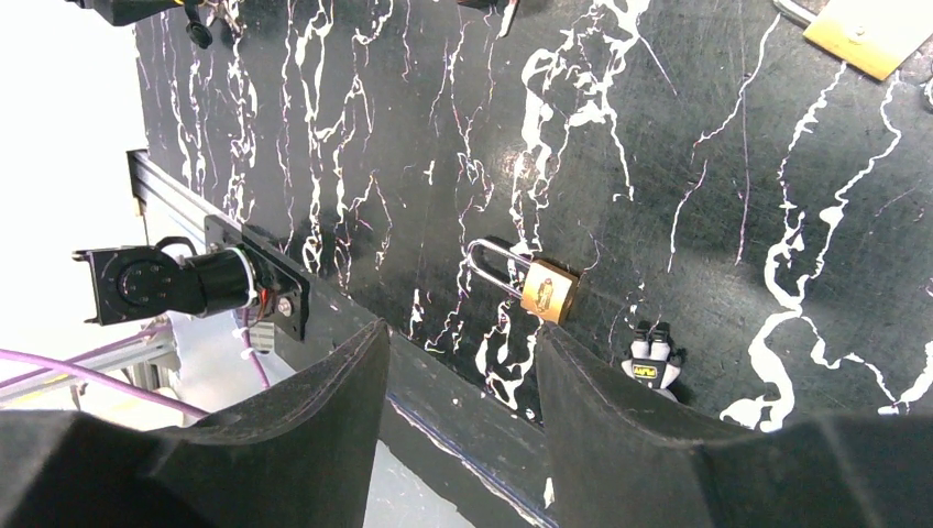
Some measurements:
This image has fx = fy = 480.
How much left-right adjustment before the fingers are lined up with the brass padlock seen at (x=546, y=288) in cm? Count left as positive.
-5.2
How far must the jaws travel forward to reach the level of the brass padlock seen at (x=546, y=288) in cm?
7.8
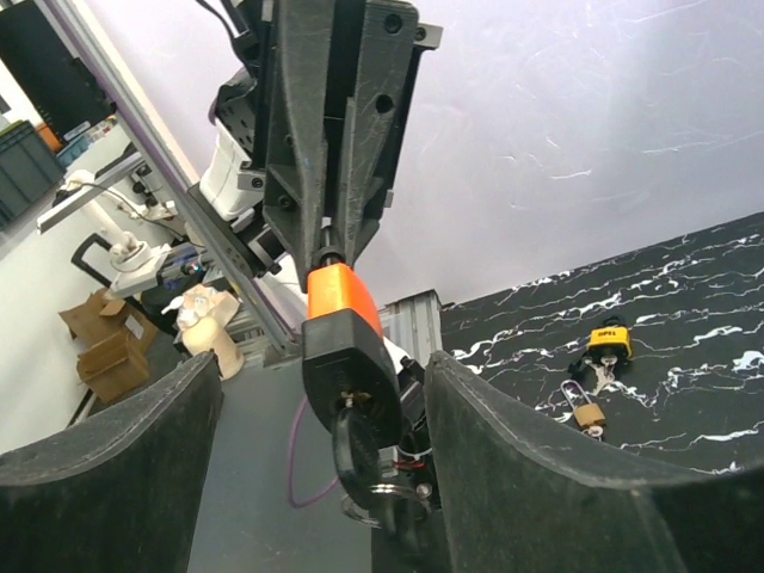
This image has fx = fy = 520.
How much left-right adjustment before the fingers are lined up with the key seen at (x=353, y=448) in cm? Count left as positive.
-1.4
